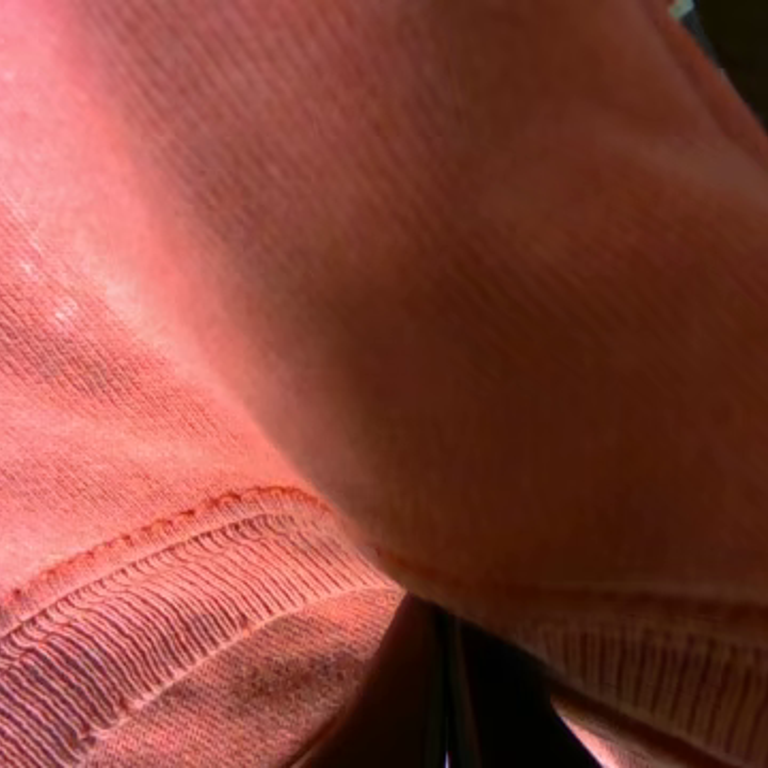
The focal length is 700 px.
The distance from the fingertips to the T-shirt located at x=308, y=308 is 0.05 m.
